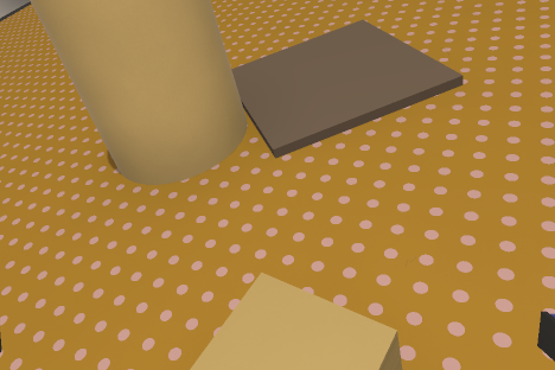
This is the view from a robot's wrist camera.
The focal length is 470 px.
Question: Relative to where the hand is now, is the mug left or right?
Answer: left

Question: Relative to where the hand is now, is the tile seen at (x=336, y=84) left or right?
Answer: right

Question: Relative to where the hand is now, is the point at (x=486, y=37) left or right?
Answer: right

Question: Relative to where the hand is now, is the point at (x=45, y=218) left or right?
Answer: left

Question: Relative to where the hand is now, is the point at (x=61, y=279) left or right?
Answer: left

